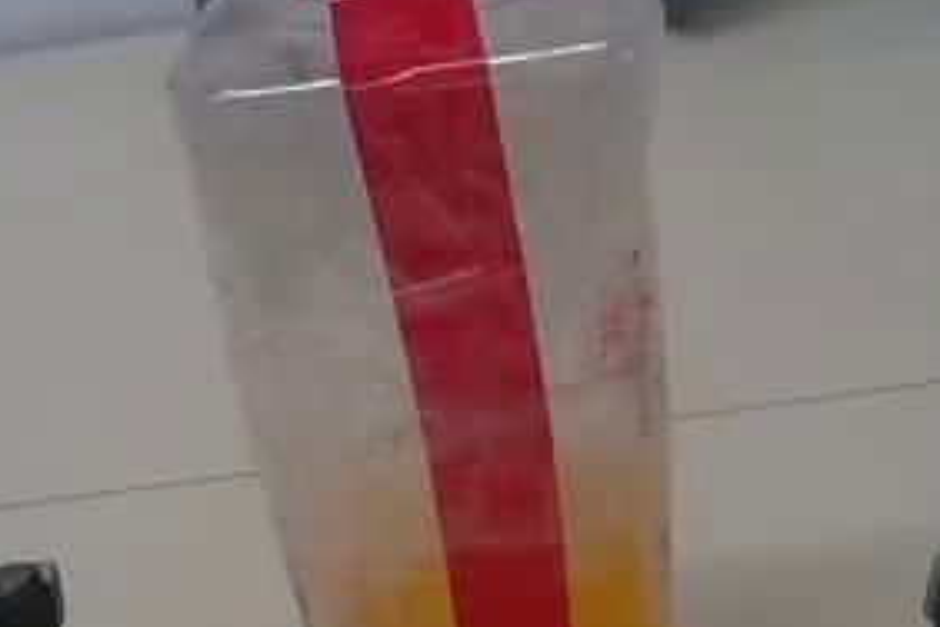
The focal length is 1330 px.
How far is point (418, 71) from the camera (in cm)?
11.9
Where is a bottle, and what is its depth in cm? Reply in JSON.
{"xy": [411, 88], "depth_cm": 12.0}
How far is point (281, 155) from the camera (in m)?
0.125
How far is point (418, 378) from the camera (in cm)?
13.4
